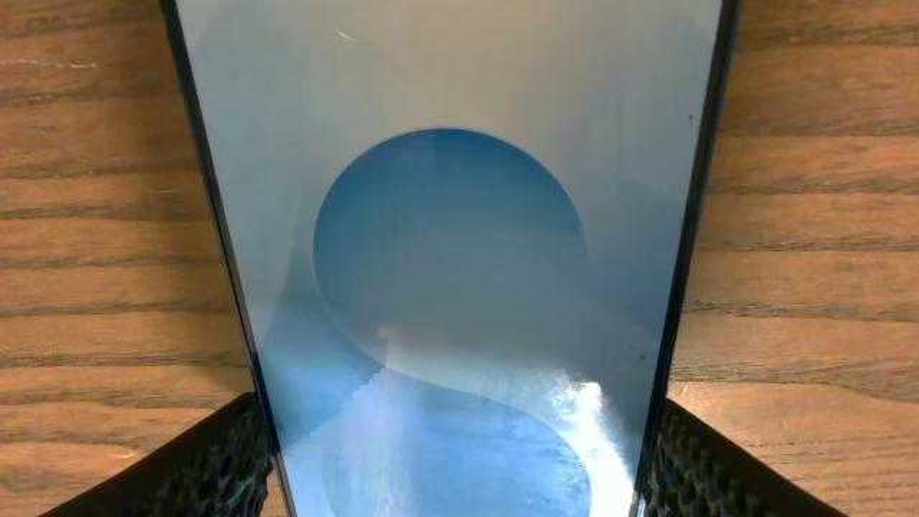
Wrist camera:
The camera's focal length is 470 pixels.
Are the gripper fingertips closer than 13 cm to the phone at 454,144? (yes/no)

Yes.

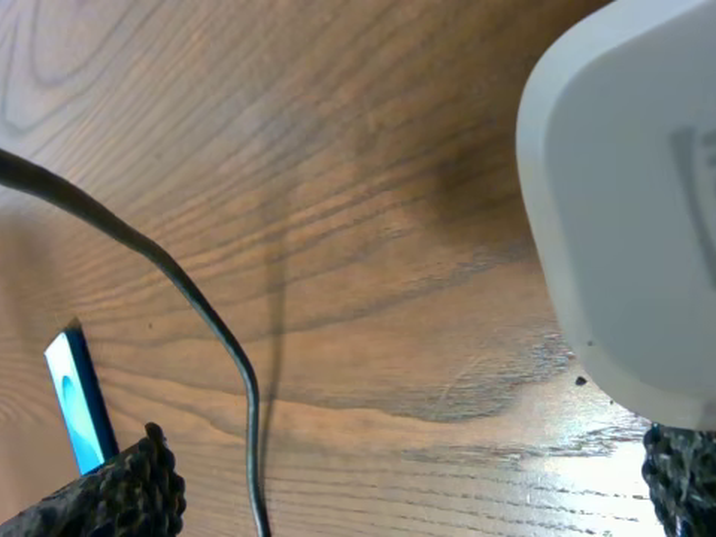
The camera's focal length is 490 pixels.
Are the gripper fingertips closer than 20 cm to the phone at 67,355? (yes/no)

No.

